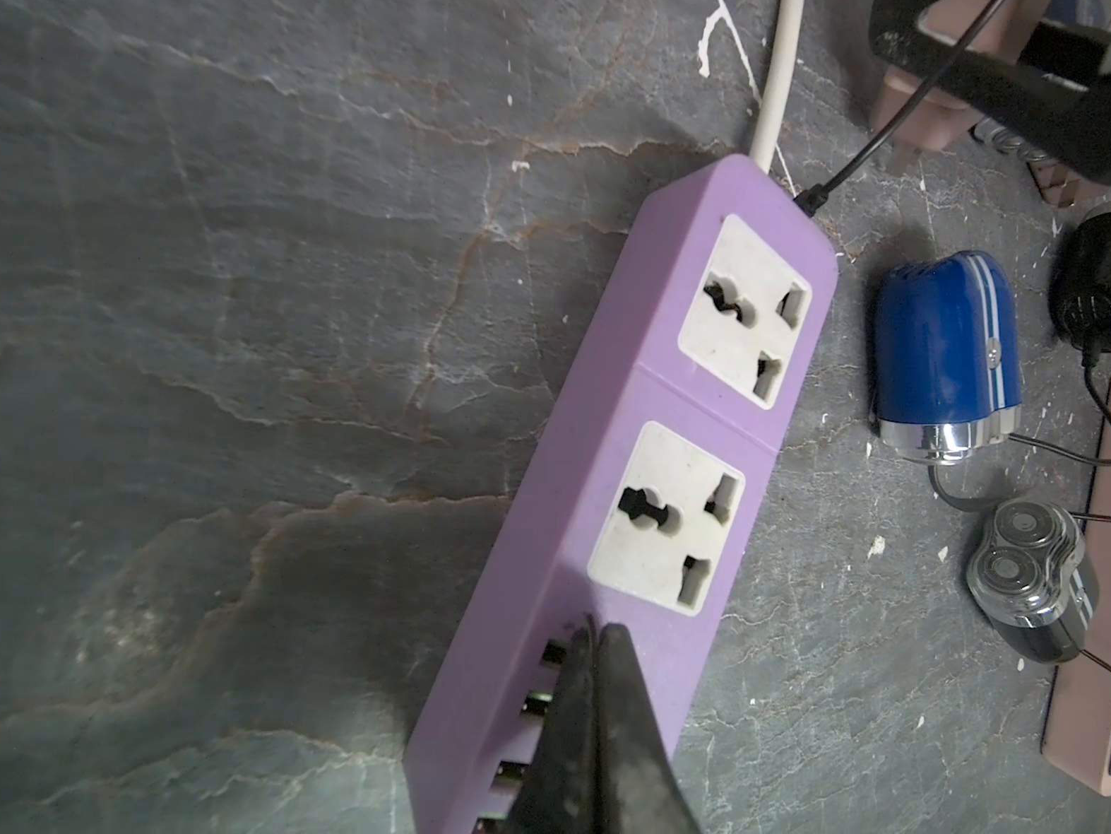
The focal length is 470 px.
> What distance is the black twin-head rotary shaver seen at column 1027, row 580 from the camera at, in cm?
20.5 cm, roughly.
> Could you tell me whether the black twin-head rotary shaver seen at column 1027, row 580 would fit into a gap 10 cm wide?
Yes.
